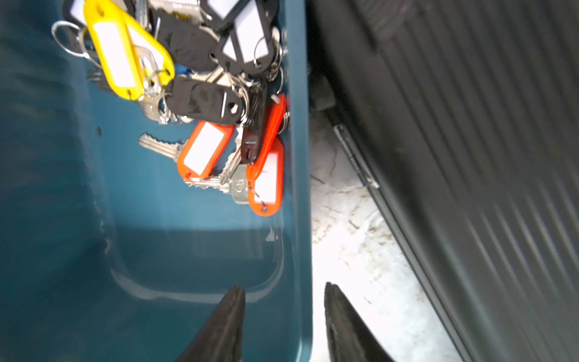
Could you figure out which of the point at 448,80 and the point at 180,59 is farther away?
the point at 180,59
Which is nearer in depth, the point at 385,48 or the point at 82,300?
the point at 385,48
From the viewpoint of this shot, is the keys near 193,94 under 30 centimetres away? (yes/no)
yes
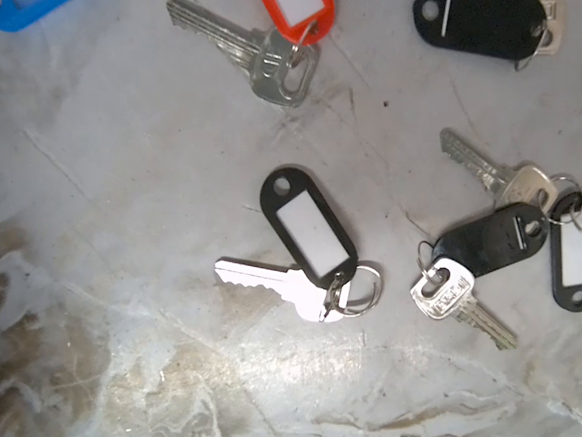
Which is nearer in depth, the point at 84,411 or the black-tagged key near 310,227?
the black-tagged key near 310,227
From the viewpoint of this shot, is the point at 160,236 under 23 centimetres away? (yes/no)
yes
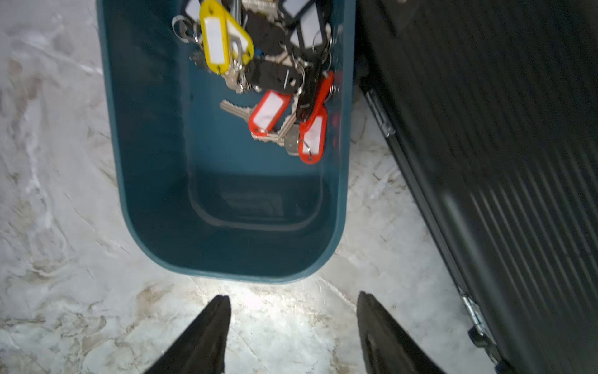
Which is nearer in depth, the black case near 485,129 or the yellow tag near 215,36?
the black case
From the viewpoint of this shot, is the keys near 275,80 under 40 centimetres away? (yes/no)
yes
